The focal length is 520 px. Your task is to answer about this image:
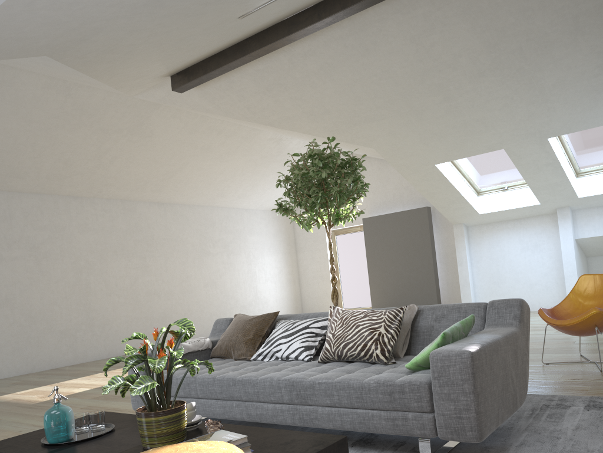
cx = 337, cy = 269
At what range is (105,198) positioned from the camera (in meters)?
9.19

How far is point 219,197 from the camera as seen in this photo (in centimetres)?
1095

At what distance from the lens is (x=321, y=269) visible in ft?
42.4

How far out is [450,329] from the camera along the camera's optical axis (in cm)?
253

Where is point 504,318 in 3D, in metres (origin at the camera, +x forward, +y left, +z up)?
(2.90, -0.93, -0.27)

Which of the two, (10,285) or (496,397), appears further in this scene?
(10,285)

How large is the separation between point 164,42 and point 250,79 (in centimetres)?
190

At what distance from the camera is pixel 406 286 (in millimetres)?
11249

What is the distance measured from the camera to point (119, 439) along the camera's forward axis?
2201mm

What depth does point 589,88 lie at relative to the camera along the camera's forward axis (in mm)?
5981

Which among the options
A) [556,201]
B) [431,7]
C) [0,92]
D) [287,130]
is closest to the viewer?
[431,7]

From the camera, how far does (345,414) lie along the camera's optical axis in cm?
261

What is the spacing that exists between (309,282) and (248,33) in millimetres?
8153

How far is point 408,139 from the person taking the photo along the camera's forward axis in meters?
7.36

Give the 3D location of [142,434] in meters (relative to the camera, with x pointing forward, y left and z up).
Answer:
(2.01, 0.75, -0.63)

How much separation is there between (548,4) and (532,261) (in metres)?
5.06

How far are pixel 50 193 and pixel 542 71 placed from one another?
742 cm

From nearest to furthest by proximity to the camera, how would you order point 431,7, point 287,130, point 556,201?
1. point 431,7
2. point 287,130
3. point 556,201

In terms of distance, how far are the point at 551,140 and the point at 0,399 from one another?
7.49m

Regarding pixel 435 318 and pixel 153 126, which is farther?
pixel 153 126

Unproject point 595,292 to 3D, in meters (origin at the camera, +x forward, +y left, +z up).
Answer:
(4.55, -2.24, -0.20)

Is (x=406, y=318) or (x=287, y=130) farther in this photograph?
(x=287, y=130)

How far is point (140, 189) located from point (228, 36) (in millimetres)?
4793
